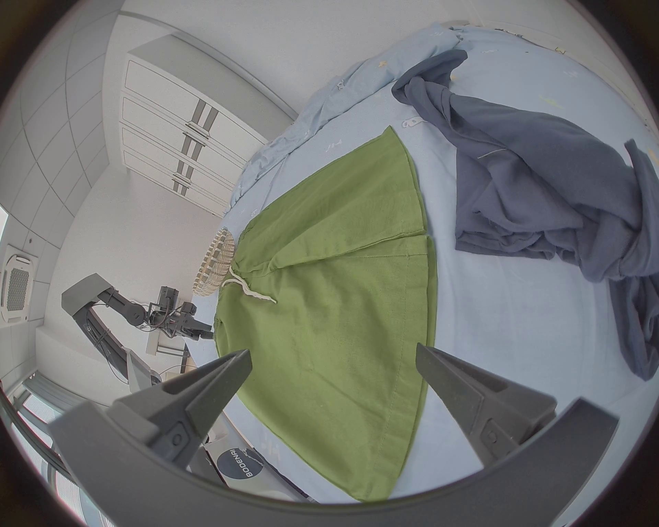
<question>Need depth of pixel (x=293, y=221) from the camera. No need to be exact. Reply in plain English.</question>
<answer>Close to 32 centimetres.</answer>
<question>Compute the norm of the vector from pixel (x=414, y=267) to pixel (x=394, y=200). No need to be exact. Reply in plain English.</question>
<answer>Somewhere around 8 centimetres.</answer>
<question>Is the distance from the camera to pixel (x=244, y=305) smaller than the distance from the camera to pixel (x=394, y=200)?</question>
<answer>no</answer>
